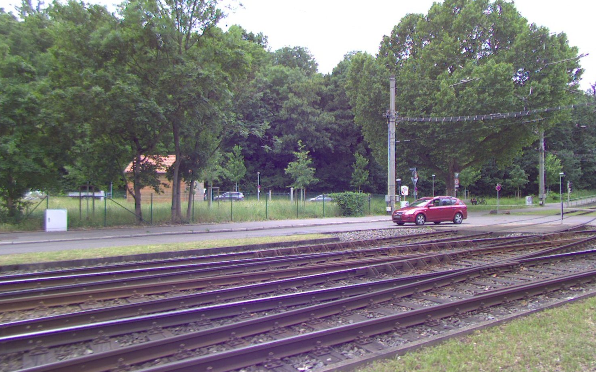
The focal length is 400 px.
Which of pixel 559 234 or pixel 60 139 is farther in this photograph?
pixel 60 139

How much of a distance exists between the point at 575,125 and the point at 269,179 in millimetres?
54403

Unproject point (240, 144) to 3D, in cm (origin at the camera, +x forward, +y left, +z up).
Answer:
(5595, 816, 567)

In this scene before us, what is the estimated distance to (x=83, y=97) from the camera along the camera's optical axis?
16.1 m

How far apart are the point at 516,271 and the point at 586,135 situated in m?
76.2

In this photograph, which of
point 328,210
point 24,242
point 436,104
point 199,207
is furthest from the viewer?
point 436,104

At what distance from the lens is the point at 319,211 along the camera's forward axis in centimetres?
2802

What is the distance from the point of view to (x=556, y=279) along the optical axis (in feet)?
22.9

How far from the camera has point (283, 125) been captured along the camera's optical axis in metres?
58.8

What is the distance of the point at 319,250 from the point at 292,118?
47419mm

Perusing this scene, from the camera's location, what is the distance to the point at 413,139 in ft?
155

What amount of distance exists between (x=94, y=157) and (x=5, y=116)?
398 centimetres

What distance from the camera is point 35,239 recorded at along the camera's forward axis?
14303 mm

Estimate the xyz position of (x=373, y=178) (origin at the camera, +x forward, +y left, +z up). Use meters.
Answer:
(65.99, -12.42, 1.19)

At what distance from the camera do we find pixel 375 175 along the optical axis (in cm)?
6495

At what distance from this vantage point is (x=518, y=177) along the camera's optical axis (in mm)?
59891

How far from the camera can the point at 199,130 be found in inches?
911

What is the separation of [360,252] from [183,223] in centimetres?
1236

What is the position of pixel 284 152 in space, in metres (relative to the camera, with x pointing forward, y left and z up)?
(60.32, 2.04, 4.86)

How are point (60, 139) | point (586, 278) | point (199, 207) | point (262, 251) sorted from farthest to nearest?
point (199, 207), point (60, 139), point (262, 251), point (586, 278)

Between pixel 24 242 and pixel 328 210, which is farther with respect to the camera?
pixel 328 210

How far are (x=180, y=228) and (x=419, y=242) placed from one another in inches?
432
